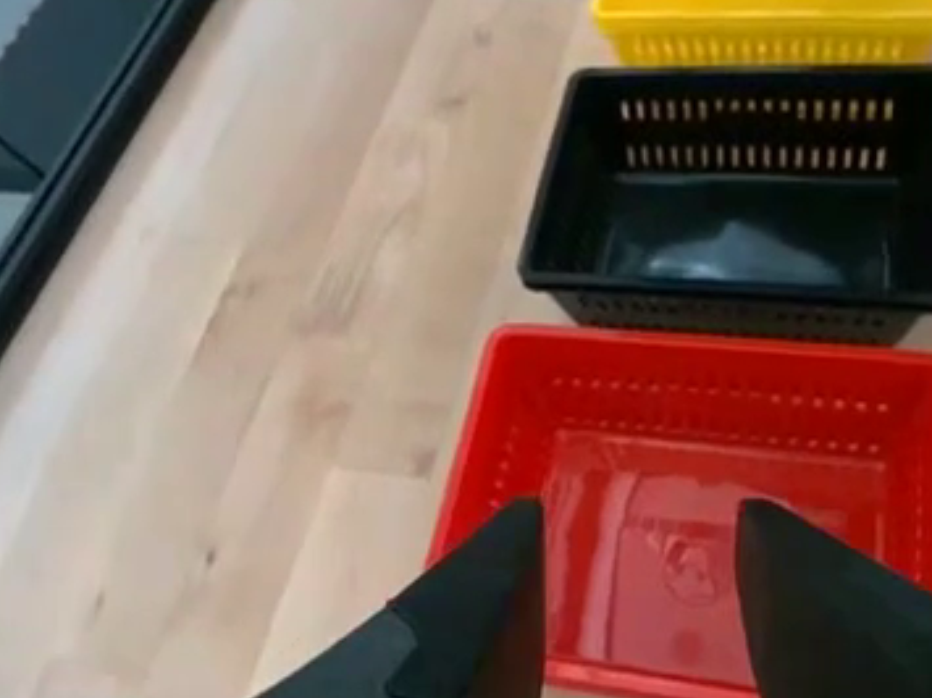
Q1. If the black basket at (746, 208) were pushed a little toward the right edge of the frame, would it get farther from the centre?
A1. yes

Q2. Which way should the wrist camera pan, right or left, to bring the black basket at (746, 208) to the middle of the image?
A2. right

